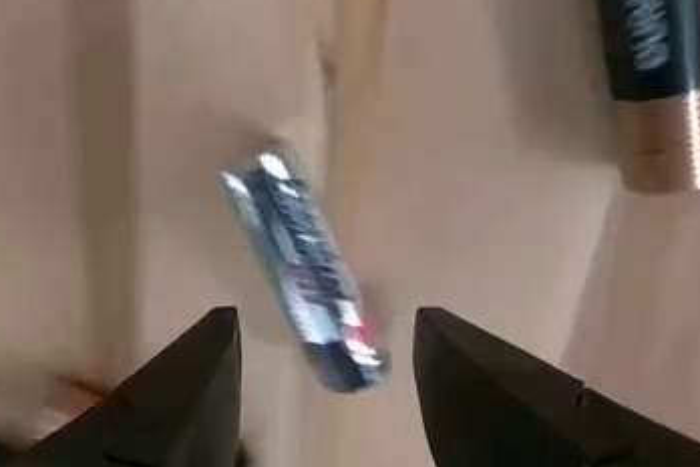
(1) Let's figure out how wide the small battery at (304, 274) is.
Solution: 0.014 m
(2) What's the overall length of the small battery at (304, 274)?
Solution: 0.052 m
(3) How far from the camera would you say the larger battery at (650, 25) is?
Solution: 0.097 m
